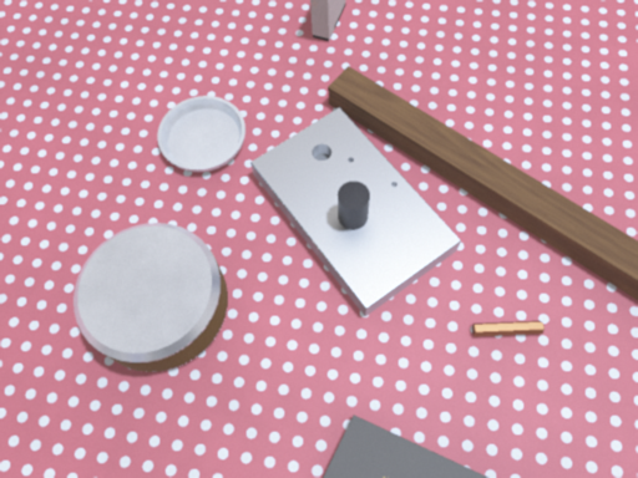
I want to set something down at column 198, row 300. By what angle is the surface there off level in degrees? 0 deg.
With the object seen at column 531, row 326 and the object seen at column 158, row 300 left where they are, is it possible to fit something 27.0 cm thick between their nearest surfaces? No.
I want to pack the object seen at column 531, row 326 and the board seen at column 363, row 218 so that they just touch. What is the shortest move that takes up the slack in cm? 4.2 cm.
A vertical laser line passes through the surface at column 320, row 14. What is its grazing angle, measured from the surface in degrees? 0 deg.
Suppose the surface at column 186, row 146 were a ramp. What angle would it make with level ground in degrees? 0 deg.
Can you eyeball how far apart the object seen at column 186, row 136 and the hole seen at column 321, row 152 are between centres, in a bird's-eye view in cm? 8.7 cm.
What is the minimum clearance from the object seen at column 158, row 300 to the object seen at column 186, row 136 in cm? 5.1 cm.
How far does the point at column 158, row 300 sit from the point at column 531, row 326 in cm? 21.7 cm.
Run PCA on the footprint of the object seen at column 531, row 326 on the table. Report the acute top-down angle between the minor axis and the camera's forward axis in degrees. 2 deg.
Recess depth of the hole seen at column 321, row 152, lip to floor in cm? 1.2 cm.
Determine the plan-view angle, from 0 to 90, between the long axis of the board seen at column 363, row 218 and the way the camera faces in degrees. 31 deg.
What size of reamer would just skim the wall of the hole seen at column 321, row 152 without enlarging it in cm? 1.3 cm.
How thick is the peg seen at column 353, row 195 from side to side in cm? 1.9 cm.
